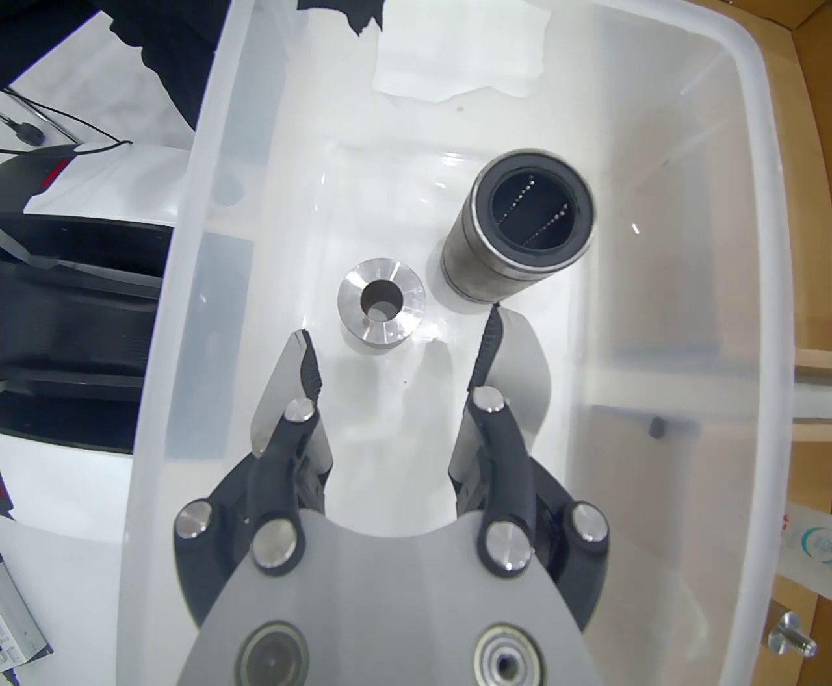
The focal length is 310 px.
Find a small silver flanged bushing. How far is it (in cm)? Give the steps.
Position in the image: (382, 293)
Edge pixels: (346, 274), (416, 327)
Size in the image = √((416 − 346)² + (327 − 274)²) = 88 px
Actual size ≈ 3.7 cm
Distance from the camera = focal length × actual size / size in the image = 310 × 3.7 / 88 = 13.0 cm
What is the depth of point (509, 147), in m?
0.19
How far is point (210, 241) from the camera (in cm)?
9.6
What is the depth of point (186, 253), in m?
0.09
